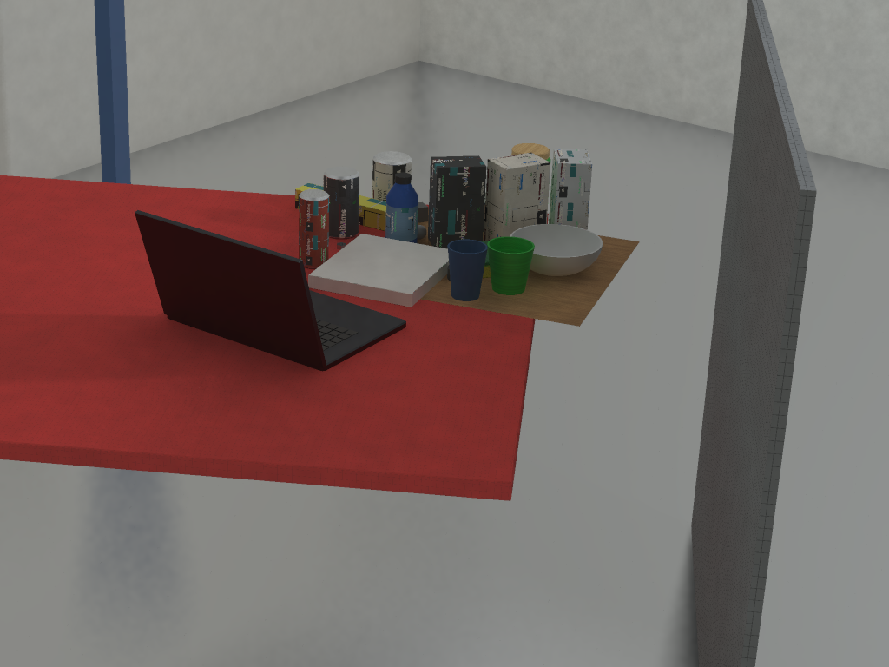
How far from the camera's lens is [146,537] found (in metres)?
3.573

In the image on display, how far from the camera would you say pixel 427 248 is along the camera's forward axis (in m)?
3.167

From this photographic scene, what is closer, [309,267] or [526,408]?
[309,267]

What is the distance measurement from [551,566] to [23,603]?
3.376 feet

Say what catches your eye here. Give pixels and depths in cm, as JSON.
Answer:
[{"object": "bowl", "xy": [561, 248], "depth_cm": 321.5}, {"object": "box", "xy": [382, 270], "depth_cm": 306.4}]

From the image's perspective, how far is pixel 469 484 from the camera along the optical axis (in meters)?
2.443

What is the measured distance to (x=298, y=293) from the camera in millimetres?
2654

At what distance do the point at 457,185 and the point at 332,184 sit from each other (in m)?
0.231

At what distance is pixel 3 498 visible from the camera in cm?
369.6

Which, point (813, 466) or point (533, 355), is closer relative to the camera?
point (813, 466)

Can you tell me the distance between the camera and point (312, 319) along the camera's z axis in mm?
2673

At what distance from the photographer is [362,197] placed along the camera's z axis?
3.357 m

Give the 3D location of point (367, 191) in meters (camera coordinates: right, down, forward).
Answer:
(-0.241, -0.445, 5.532)

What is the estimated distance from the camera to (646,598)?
3431 mm

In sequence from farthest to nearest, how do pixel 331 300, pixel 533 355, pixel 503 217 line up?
pixel 533 355 → pixel 503 217 → pixel 331 300

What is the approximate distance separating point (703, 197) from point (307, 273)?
8.947ft

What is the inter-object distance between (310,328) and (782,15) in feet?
12.184

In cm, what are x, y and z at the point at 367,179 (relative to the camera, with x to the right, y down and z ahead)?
(-24.5, -49.2, 563.8)
